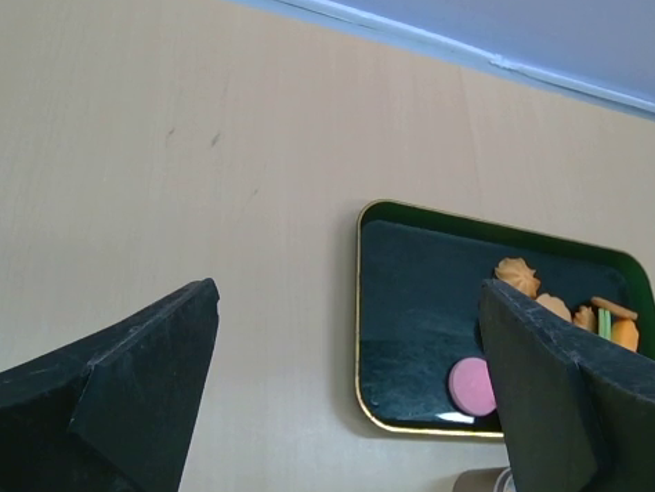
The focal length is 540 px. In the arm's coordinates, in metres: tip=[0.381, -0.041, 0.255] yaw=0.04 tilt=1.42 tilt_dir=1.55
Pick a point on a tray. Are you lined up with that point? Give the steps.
Tray: at (424, 257)
Going straight down, the gripper lands at: (215, 431)
Offset right in the picture ≈ 0.154 m
Offset up in the picture ≈ 0.150 m
Picture right, in the arm's axes = (cos(yaw), sin(yaw)) = (cos(0.04), sin(0.04)) = (0.999, 0.040)
Picture up, in the arm's axes = (-sin(yaw), cos(yaw)) = (-0.040, 0.999)
Move = offset right × picture right + offset up × picture up = 0.154 × (0.999, 0.040) + 0.150 × (-0.040, 0.999) = (0.148, 0.156) m
Target = tip + move = (0.381, -0.041) + (0.148, 0.156) = (0.529, 0.115) m
Length of the move = √(0.148² + 0.156²) = 0.215 m
Lined up (within 0.02 m)? 0.215 ≥ 0.02, so no
